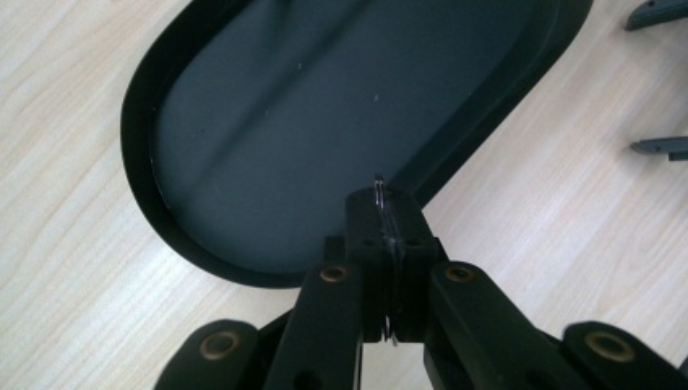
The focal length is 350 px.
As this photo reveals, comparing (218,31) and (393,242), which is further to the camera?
(218,31)

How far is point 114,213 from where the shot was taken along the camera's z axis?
195 mm

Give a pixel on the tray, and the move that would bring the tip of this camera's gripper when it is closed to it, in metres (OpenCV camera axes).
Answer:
[268, 122], offset (-0.054, -0.049, 0.094)

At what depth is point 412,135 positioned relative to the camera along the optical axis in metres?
0.22

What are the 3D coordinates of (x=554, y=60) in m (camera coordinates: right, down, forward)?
(0.123, -0.077, 0.202)

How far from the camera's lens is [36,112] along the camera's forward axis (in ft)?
0.62

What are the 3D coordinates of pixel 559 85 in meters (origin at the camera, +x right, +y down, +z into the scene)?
(0.141, -0.071, 0.227)

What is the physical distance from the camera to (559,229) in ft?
0.74

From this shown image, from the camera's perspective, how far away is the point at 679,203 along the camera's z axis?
239mm

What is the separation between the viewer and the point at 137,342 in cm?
19.7

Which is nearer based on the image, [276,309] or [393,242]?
[393,242]

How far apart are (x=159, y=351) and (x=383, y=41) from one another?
8.85 inches

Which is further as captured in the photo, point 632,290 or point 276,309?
point 632,290

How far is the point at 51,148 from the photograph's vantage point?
19.1 centimetres

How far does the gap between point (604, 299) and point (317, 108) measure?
226mm

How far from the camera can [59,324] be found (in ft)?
0.63

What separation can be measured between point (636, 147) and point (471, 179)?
10.9 centimetres

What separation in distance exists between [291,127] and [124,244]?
4.52 inches

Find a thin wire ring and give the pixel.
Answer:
[382, 213]
